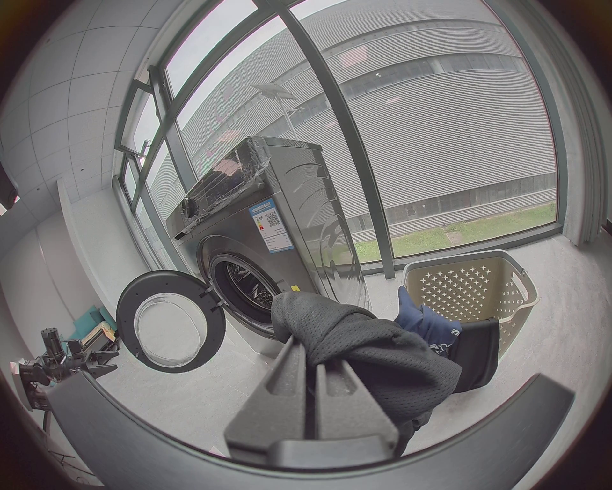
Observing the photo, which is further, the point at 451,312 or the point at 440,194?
the point at 440,194

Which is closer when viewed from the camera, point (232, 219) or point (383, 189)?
point (232, 219)

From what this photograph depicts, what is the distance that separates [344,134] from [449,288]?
0.82 metres

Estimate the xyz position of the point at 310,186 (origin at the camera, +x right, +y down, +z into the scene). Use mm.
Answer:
(10, -157, 430)

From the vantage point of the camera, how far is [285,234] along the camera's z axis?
0.33 meters

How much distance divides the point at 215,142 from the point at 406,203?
1.54 m

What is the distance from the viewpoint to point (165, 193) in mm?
1771

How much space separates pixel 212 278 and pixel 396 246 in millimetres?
1072

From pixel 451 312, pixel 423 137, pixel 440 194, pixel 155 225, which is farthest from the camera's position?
pixel 155 225

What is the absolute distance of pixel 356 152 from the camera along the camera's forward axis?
0.74 m

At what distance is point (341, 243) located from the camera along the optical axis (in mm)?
554

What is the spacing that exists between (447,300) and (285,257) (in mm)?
627

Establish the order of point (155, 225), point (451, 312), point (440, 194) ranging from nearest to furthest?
1. point (451, 312)
2. point (440, 194)
3. point (155, 225)

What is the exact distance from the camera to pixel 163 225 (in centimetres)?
215.2

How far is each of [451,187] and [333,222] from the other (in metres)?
0.82

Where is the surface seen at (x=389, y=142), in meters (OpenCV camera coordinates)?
(0.461, -0.565, 0.764)

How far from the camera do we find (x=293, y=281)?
385mm

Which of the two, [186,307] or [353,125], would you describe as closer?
[186,307]

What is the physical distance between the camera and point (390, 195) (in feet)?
2.96

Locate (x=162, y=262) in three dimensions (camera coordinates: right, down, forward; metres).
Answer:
(-3.228, 0.393, 2.959)

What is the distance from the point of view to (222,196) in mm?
337

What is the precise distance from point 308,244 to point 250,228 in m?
0.13

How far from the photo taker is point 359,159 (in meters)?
0.76
